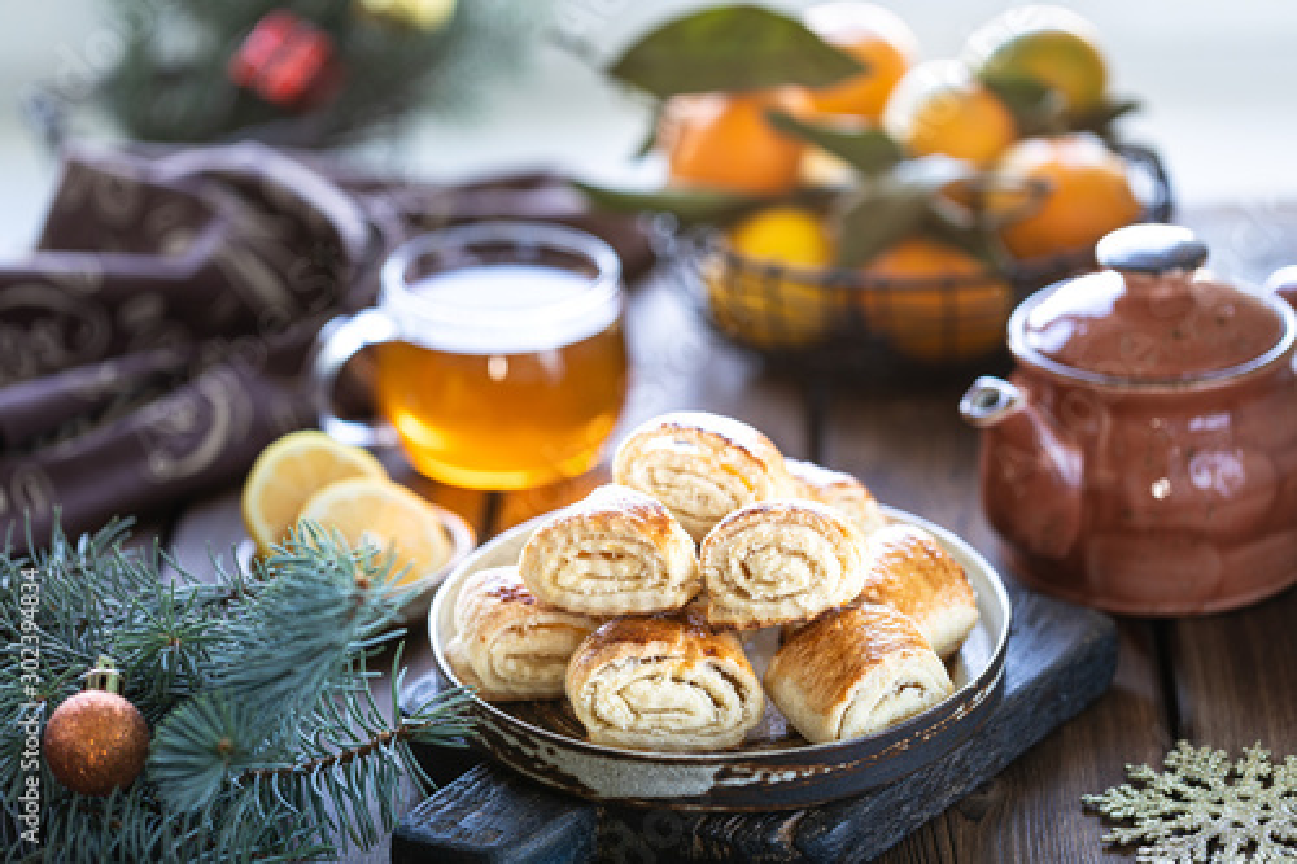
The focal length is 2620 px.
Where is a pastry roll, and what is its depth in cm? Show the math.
Location: (665, 686)
Edge pixels: (569, 675), (763, 696)
Size in the image = √((763 - 569)² + (696 - 675)²) = 195 px
Physical size ≈ 6.5 cm
Distance from the camera = focal length · physical size / size in the image = 2620 · 6.5 / 195 = 87.3 cm
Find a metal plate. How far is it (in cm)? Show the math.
Location: (766, 748)
Edge pixels: (481, 732), (994, 701)
Size in the image = √((994 - 481)² + (732 - 701)²) = 514 px
Physical size ≈ 17.2 cm
Distance from the camera = focal length · physical size / size in the image = 2620 · 17.2 / 514 = 87.7 cm
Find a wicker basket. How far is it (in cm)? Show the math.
Location: (878, 302)
Edge pixels: (706, 317), (1168, 219)
Size in the image = √((1168 - 706)² + (317 - 219)²) = 472 px
Physical size ≈ 21.3 cm
Distance from the camera = focal length · physical size / size in the image = 2620 · 21.3 / 472 = 118.2 cm
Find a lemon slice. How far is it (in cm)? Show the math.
Location: (385, 522)
Edge pixels: (315, 494), (450, 556)
Size in the image = √((450 - 315)² + (556 - 494)²) = 149 px
Physical size ≈ 5.9 cm
Distance from the camera = focal length · physical size / size in the image = 2620 · 5.9 / 149 = 103.7 cm
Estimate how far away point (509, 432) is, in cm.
111.9
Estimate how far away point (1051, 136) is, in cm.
122.8
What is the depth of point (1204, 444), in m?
0.99
